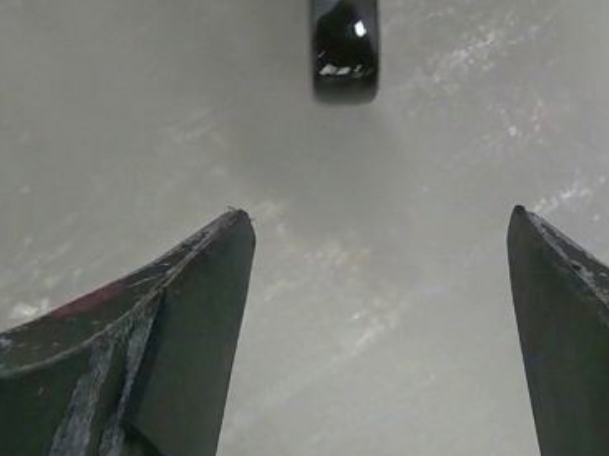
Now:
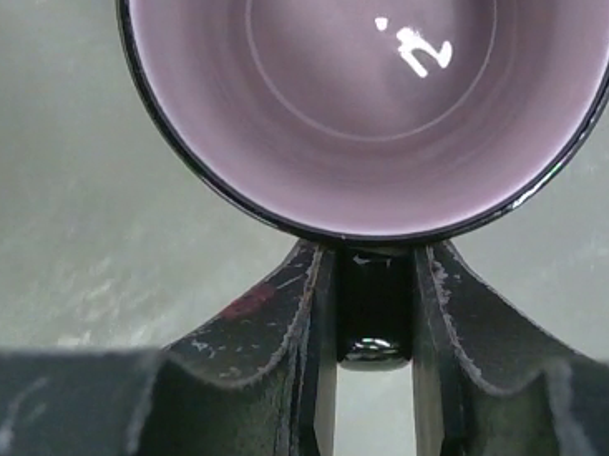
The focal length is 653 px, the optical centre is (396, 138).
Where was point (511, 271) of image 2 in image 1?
[494, 215]
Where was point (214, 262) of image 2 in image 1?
[184, 217]
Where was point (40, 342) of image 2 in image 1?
out of view
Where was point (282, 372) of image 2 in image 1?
on the gripper
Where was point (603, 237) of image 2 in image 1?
[585, 178]
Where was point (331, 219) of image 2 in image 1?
moved
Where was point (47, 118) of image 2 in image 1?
out of view
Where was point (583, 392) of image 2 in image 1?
on the gripper
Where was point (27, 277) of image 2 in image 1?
out of view
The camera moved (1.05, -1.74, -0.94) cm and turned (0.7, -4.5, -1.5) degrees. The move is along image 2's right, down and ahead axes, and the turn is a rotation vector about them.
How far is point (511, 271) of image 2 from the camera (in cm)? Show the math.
Match in image 1: (494, 215)
Lens distortion: small
With the camera's turn undone = (494, 215) rotated by (-0.7, 4.5, 1.5) degrees = (545, 228)
Disparity in y = 228 − 271 = -43 px
Pixels from centre = 228 − 138 = 90 px
Depth = (focal length × move down − pixels from centre × move ahead) / disparity = (653 × (-1.74) − 90 × (-0.94)) / (-43) = (-1136.22 − (-84.6)) / (-43) = -1051.62 / (-43) = 24.5 cm
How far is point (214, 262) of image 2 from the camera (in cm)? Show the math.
Match in image 1: (184, 217)
Lens distortion: small
With the camera's turn undone = (184, 217) rotated by (-0.7, 4.5, 1.5) degrees = (237, 218)
Disparity in y = 218 − 262 = -44 px
Pixels from centre = 218 − 138 = 80 px
Depth = (focal length × move down − pixels from centre × move ahead) / disparity = (653 × (-1.74) − 80 × (-0.94)) / (-44) = (-1136.22 − (-75.2)) / (-44) = -1061.02 / (-44) = 24.1 cm
